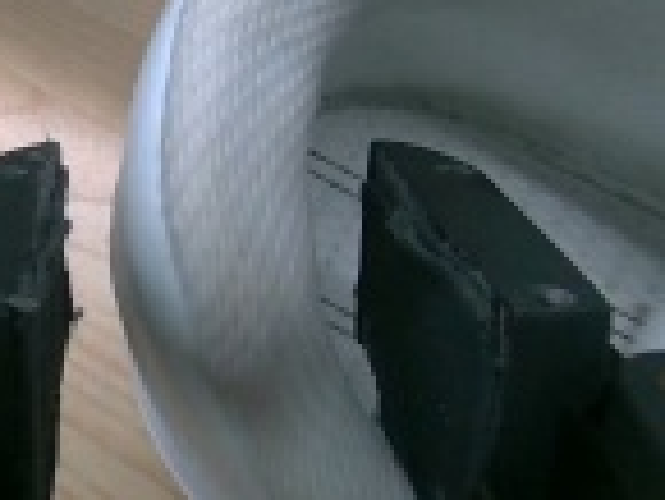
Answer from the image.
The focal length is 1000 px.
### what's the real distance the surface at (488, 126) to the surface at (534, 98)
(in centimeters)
1 centimeter

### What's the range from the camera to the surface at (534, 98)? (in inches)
6 inches

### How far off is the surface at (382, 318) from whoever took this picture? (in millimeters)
99 millimeters

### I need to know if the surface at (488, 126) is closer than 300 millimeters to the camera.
yes

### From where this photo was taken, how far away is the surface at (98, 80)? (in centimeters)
19 centimeters

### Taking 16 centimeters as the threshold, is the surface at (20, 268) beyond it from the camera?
no

